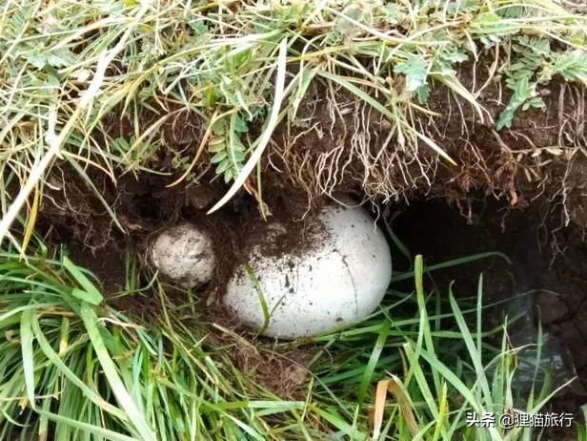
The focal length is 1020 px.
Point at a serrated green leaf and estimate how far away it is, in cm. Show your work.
Location: (414, 72)
Endpoints: (412, 55), (414, 90)
Size in pixels = sqrt((414 - 412)^2 + (90 - 55)^2) = 35 px
Actual size ≈ 1.8 cm
Distance = focal length * actual size / size in pixels = 1020 * 1.8 / 35 = 52.5 cm
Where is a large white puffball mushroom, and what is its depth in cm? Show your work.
Location: (315, 279)
Endpoints: (237, 315), (386, 244)
Size in pixels = sqrt((386 - 237)^2 + (315 - 244)^2) = 165 px
Actual size ≈ 10.3 cm
Distance = focal length * actual size / size in pixels = 1020 * 10.3 / 165 = 63.7 cm
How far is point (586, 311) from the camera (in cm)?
73.9
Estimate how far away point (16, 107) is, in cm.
54.9
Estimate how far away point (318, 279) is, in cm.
63.1
